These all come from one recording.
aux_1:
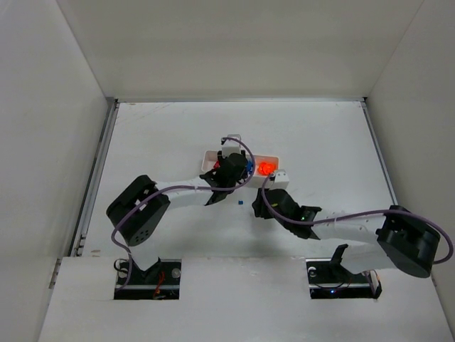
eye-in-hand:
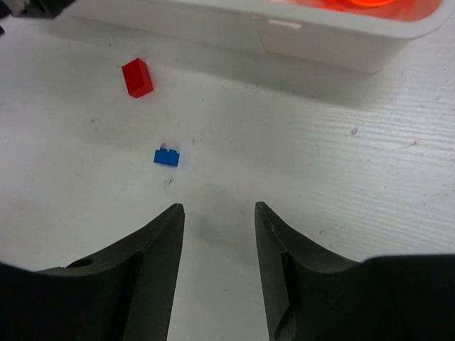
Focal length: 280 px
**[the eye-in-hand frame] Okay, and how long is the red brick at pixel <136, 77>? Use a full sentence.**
Taking its longest dimension, the red brick at pixel <136, 77> measures about 0.026 meters.

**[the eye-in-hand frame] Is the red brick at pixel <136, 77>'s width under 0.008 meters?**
no

